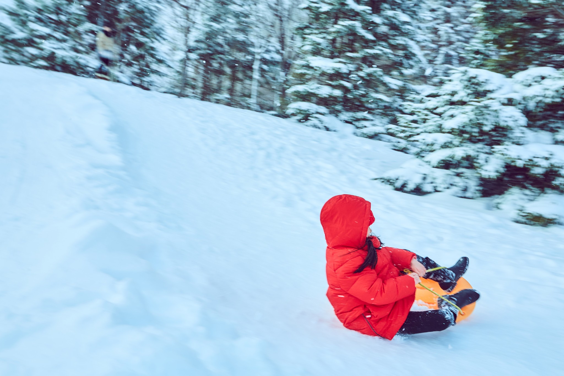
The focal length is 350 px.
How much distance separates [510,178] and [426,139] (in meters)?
1.35

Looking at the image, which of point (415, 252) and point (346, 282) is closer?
point (346, 282)

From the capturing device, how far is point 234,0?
15875mm

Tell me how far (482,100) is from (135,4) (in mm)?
13061

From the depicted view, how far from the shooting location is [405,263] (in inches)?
101

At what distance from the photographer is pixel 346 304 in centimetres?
229

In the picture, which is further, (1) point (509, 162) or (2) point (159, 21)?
(2) point (159, 21)

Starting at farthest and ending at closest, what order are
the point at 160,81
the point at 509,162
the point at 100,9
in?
1. the point at 160,81
2. the point at 100,9
3. the point at 509,162

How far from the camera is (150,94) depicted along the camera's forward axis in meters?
8.92

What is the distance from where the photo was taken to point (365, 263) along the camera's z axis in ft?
7.29

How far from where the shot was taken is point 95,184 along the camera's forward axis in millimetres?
3553

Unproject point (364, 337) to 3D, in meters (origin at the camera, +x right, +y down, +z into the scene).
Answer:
(0.54, 0.98, 2.27)

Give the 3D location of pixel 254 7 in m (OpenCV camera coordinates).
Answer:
(-1.28, -8.41, 16.19)

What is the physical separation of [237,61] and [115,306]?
17806 millimetres

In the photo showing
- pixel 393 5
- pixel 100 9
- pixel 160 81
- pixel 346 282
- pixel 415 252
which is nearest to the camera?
pixel 346 282

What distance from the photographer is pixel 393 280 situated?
2.19 m

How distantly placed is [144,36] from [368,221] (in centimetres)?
1429

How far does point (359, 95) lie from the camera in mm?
10125

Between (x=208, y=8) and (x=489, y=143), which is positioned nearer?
(x=489, y=143)

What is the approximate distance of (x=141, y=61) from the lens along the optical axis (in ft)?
46.9

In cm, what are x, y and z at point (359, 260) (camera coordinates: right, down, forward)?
(49, 46, 221)

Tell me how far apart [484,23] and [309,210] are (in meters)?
4.39

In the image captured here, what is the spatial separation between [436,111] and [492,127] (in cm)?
87
